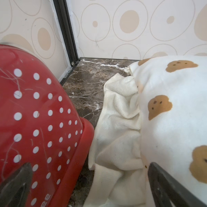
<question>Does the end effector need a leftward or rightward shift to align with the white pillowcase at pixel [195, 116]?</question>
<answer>Right.</answer>
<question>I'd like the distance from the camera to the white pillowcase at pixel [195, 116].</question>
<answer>4.9 inches.</answer>
